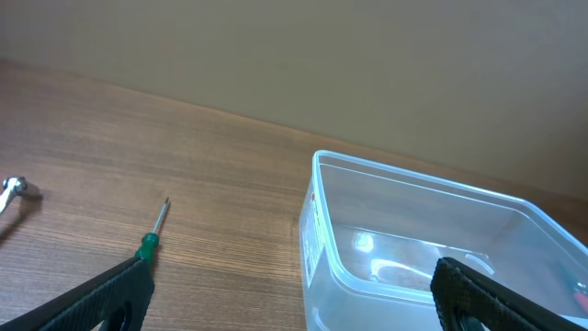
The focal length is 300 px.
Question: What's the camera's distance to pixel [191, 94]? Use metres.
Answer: about 0.582 metres

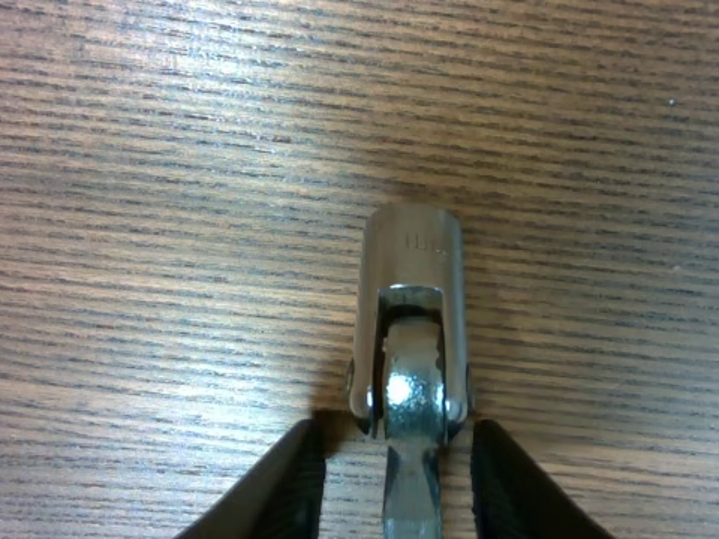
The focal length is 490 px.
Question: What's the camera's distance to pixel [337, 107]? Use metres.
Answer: about 0.083 metres

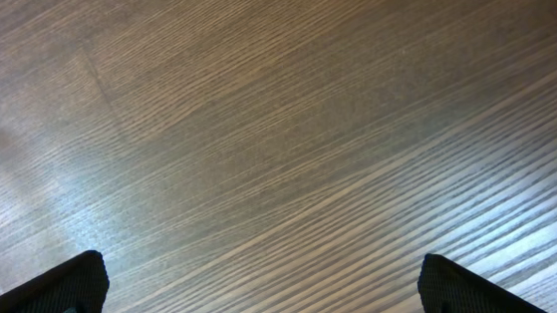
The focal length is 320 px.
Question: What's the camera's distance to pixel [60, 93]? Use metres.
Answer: about 0.276 metres

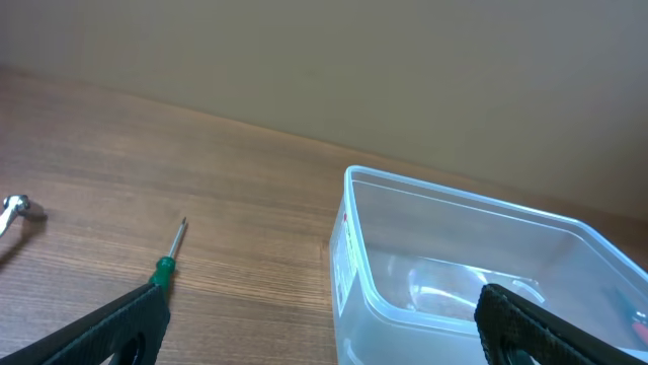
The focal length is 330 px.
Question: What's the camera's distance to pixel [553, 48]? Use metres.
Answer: about 0.552 metres

